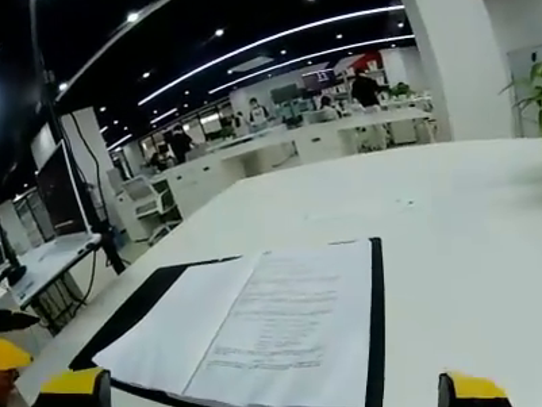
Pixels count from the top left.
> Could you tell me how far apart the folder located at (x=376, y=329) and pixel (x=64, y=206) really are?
About 74.6 centimeters
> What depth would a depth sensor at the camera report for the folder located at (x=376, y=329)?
About 26.2 centimeters
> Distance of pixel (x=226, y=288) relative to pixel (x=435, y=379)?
About 32.8 centimeters
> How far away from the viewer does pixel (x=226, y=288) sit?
About 42.8 centimeters
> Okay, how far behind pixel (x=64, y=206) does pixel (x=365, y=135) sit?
About 391.6 centimeters
